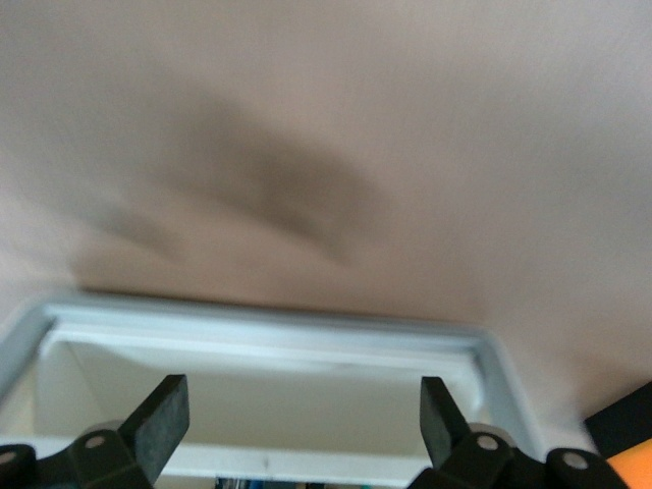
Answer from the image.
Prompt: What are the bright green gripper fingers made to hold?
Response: The gripper fingers are black, not green.

Prompt: Between the spot at (200, 239) and the spot at (118, 124), what's closest to the camera?
Response: The spot at (118, 124)

Prompt: What depth does the camera see the shallow white tray at (265, 332) at? Round it. Write numbers in words.
Response: Twenty-four centimetres

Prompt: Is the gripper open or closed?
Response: The gripper is open, with its two fingers spread apart.

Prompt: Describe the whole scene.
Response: A robot gripper's two dark fingers reach in from the bottom of the view, over a pale, rectangular container with a grey-blue rim. Around it is a plain pinkish-beige surface with soft, blurry shadows. Part of a black and orange object shows at the lower right edge.

Prompt: What is the depth value of the spot at (476, 173)? Round it. Write numbers in words.
Response: Eighteen centimetres

